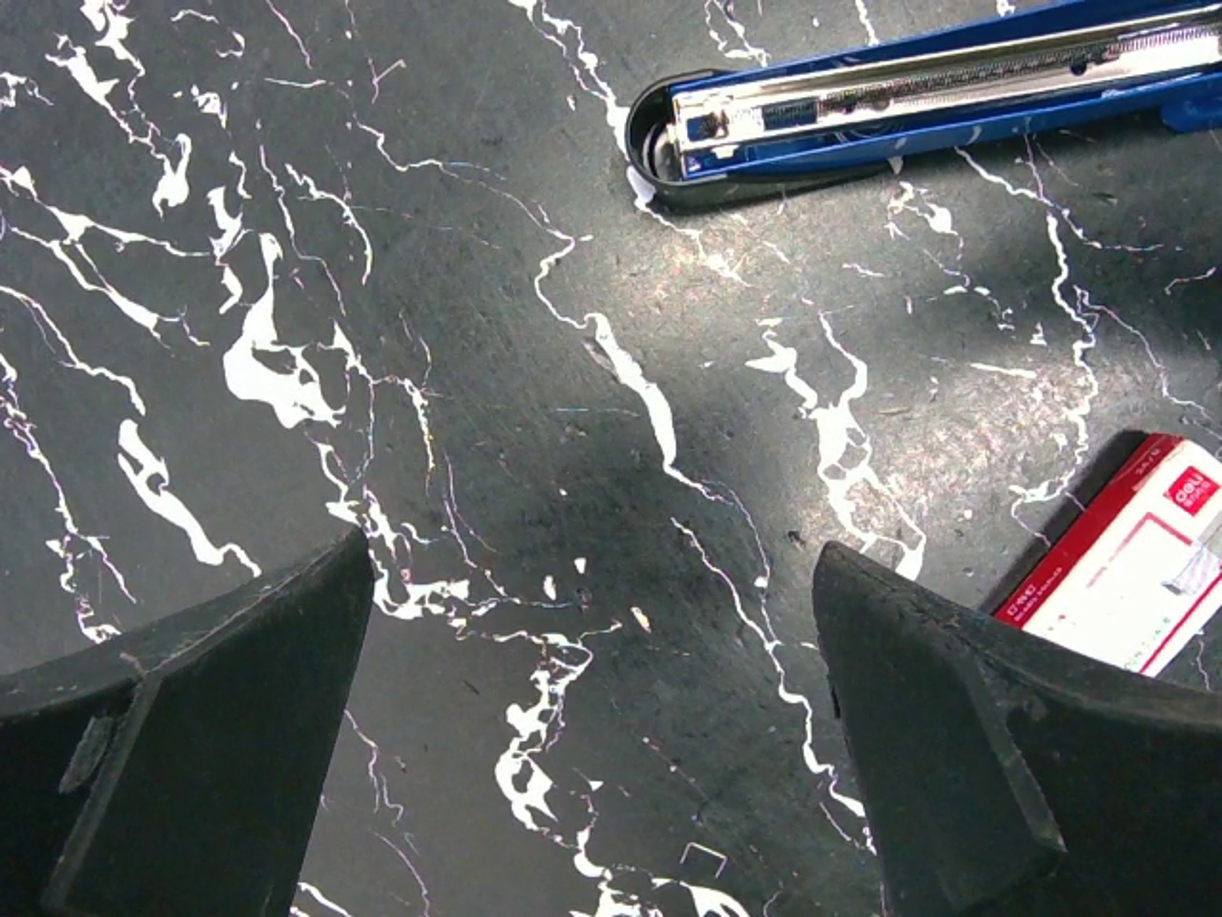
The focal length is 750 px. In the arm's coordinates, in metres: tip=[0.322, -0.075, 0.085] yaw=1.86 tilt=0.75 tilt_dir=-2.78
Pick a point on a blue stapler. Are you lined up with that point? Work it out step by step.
Blue stapler: at (715, 138)
Spot straight below the gripper: (607, 498)
Error right in the picture ≈ 0.027 m
Error up in the picture ≈ 0.092 m
Picture right, in the arm's axes = (cos(yaw), sin(yaw)) = (cos(1.86), sin(1.86)) = (-0.285, 0.958)
Picture up, in the arm's axes = (-sin(yaw), cos(yaw)) = (-0.958, -0.285)
Move = error right · picture right + error up · picture up = 0.027 · (-0.285, 0.958) + 0.092 · (-0.958, -0.285) = (-0.096, 0.000) m
New position = tip + move = (0.322, -0.075) + (-0.096, 0.000) = (0.226, -0.075) m
Distance to move = √((-0.096)² + 0.000²) = 0.096 m
Lined up (within 0.02 m)? 0.096 ≥ 0.02, so no
